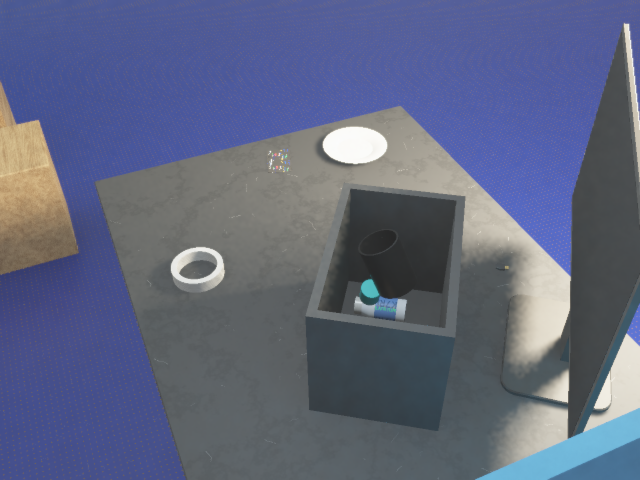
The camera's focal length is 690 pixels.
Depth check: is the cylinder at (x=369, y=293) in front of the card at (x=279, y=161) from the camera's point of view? yes
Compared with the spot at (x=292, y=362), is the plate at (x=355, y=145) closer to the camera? no
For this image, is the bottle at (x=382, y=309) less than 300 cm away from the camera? yes
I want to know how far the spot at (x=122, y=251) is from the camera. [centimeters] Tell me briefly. The distance between the lens and the spot at (x=122, y=251) is 135.2 cm.
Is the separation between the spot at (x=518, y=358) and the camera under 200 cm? yes
